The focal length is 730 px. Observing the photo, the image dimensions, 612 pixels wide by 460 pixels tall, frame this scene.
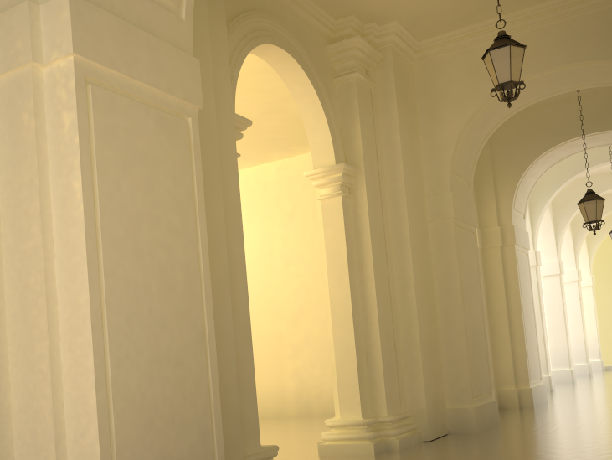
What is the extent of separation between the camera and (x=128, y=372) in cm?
495

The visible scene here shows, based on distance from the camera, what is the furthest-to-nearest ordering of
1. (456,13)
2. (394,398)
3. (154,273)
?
(456,13) > (394,398) > (154,273)

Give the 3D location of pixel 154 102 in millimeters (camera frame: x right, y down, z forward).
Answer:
(-1174, -975, 5762)

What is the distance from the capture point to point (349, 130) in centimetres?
1159

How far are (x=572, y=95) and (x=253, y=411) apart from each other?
38.0 feet

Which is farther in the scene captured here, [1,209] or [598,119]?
[598,119]

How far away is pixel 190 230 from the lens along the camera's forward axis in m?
5.88

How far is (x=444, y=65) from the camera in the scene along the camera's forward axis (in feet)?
42.3

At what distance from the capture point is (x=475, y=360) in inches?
490

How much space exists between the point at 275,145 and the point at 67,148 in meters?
13.4

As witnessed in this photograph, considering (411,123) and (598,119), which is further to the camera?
(598,119)

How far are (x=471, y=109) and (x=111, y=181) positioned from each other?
28.2 feet

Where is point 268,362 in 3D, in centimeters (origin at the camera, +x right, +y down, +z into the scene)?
(-99, 347, 1899)

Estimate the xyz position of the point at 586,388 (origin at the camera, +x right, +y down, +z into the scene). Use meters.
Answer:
(7.85, 4.44, 20.61)

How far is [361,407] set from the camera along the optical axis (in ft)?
34.7

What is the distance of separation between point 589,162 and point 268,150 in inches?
356

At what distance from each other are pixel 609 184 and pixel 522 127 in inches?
359

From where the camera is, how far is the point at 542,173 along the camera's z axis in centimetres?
1752

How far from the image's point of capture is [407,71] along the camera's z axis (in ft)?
42.1

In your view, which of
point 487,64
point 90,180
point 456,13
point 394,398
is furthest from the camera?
point 456,13

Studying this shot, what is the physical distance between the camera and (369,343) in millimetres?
10999

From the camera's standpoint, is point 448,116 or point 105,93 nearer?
point 105,93

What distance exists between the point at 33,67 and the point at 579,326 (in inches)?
1024
